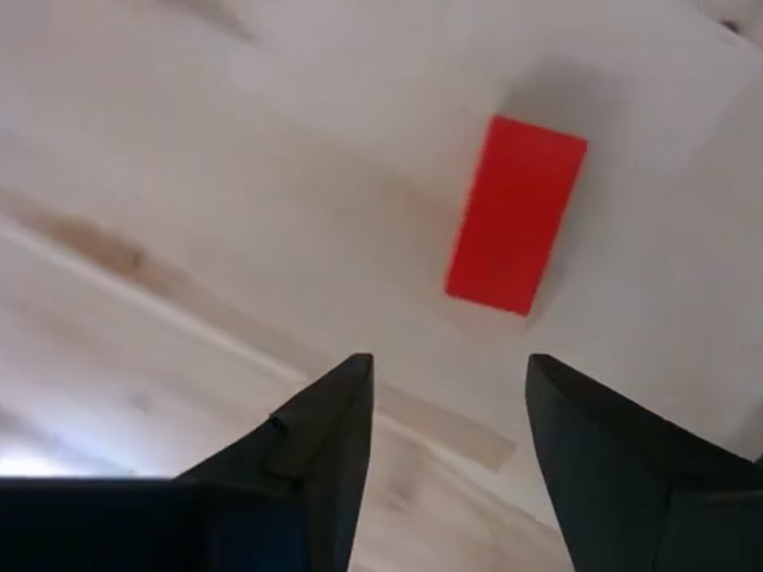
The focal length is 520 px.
Query: The red block — how long is it? (in cm) No need to be exact. Number only.
Result: 6
Query: Check whether the width of the red block is under 1 centimetre. Yes or no?
Result: No
Query: In this picture, how far from the camera is the red block? (in cm) No need to be exact. Number only.
Result: 16
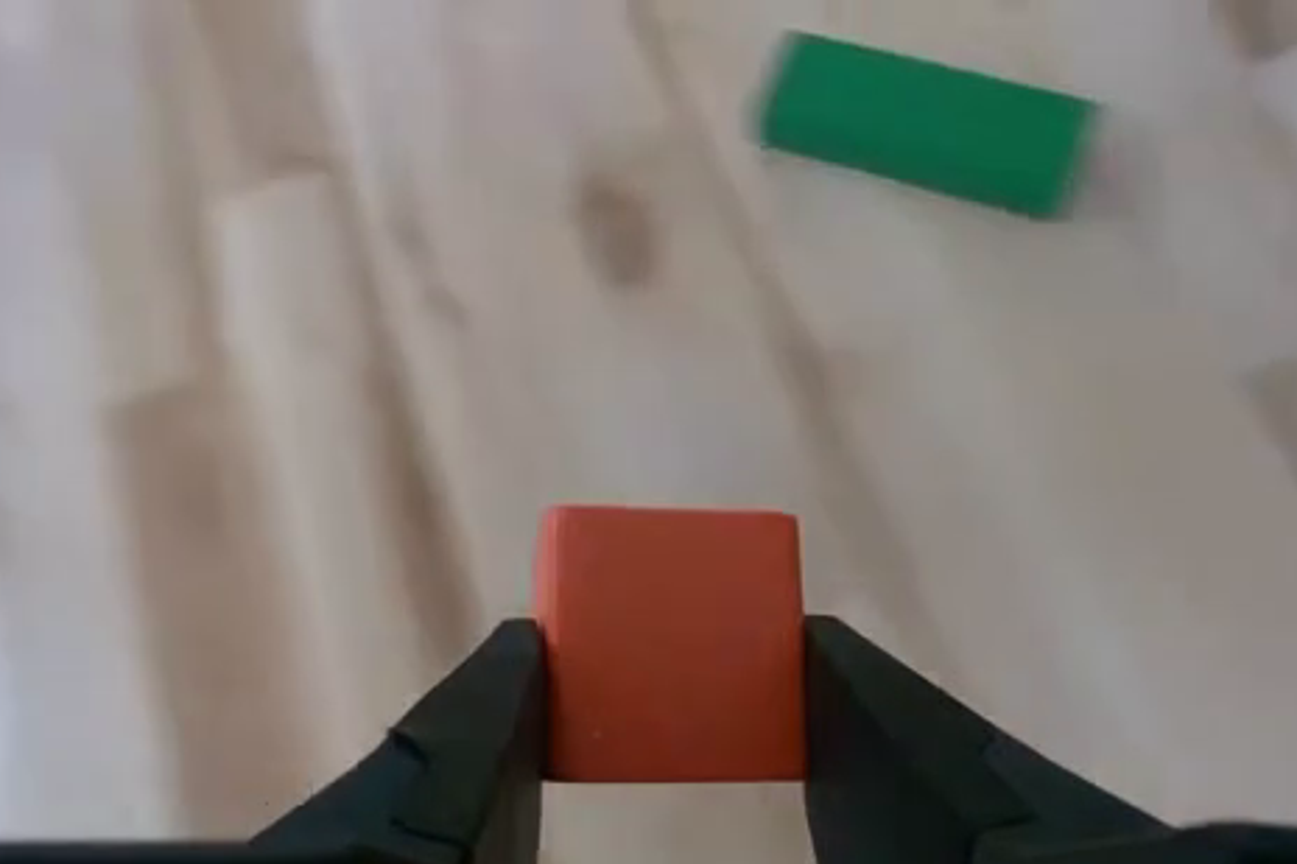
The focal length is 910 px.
Query: The green bar — how long is it? (in cm) No need to be exact. Number only.
Result: 7
Query: In this picture, how far from the camera is the green bar? (in cm) No need to be exact. Number only.
Result: 21
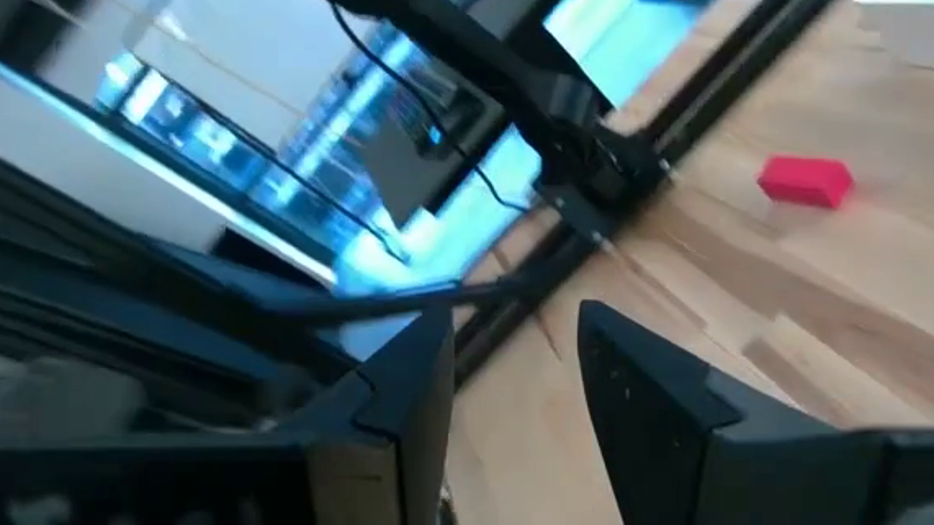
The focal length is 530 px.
Query: In this picture, how far from the camera is the red block? (in cm) No need to be exact. Number only.
Result: 44
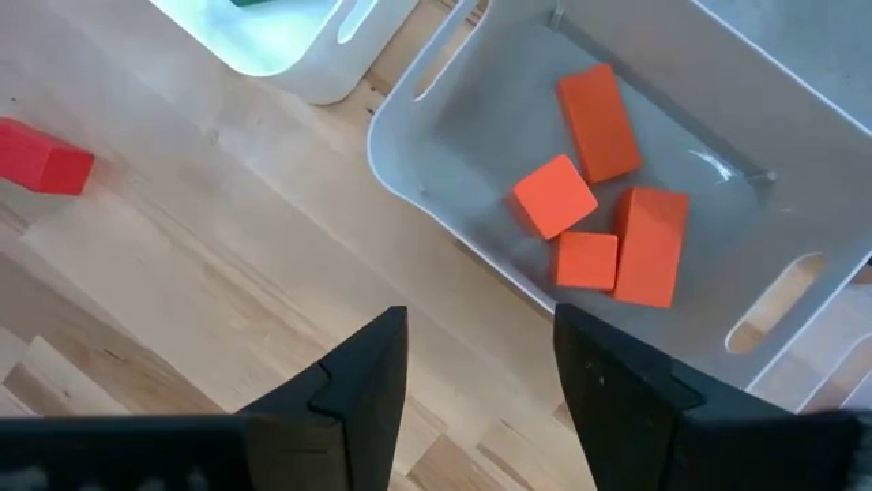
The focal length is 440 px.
Query: In this picture, how far from the camera is the red-orange cube at <586, 254>? (in cm) No need to be exact. Number only.
Result: 23
